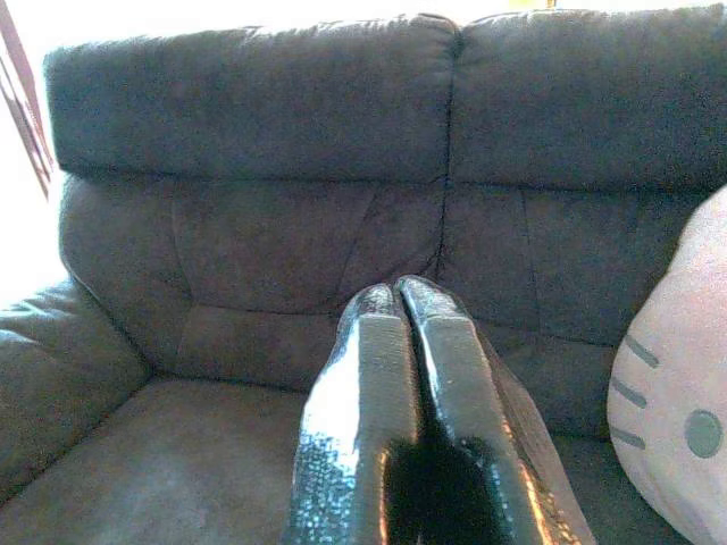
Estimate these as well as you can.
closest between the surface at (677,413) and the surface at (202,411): the surface at (677,413)
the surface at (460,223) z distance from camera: 59.7 cm
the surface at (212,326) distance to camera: 70.7 cm
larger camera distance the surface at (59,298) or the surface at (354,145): the surface at (59,298)
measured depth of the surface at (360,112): 58.7 cm
